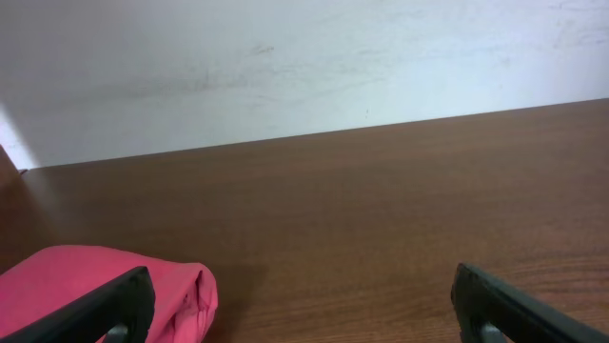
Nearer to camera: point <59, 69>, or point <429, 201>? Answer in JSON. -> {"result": "point <429, 201>"}
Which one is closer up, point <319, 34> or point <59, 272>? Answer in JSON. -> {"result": "point <59, 272>"}
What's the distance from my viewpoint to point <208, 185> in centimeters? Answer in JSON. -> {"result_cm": 49.2}
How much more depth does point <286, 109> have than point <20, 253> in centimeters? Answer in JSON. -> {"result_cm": 20.8}
